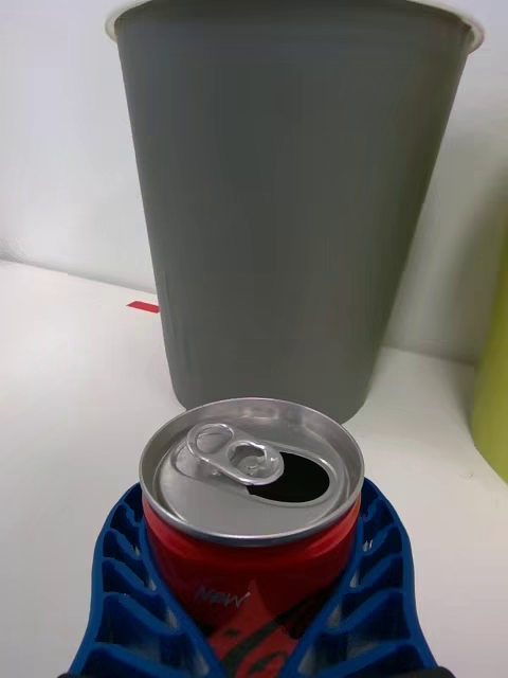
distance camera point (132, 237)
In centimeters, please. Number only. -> 48.9
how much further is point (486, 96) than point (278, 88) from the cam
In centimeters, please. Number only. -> 12.4
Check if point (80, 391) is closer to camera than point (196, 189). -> No.
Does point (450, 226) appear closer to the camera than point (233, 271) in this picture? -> No.
